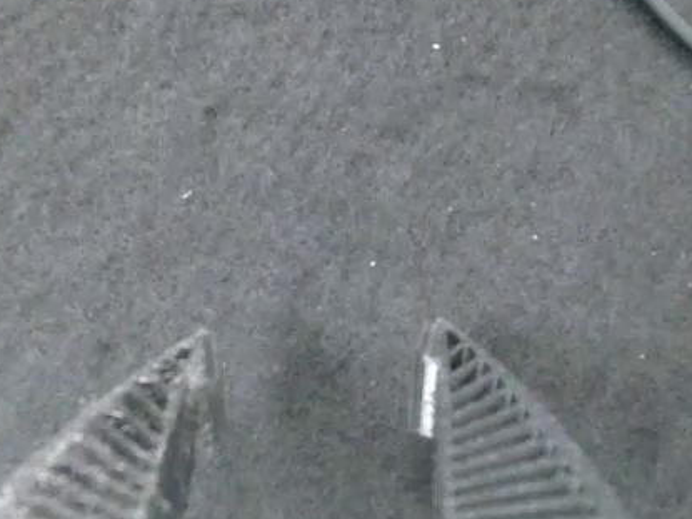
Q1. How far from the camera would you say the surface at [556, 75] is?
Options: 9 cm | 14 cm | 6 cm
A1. 14 cm

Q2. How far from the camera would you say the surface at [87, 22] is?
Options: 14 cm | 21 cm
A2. 14 cm

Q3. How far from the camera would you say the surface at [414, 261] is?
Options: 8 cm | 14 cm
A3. 14 cm

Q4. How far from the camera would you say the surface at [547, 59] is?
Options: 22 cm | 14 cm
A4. 14 cm

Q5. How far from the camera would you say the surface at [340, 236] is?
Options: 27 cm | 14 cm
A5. 14 cm

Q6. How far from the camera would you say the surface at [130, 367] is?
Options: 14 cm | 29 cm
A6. 14 cm

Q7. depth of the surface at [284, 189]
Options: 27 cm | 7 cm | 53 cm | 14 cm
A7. 14 cm

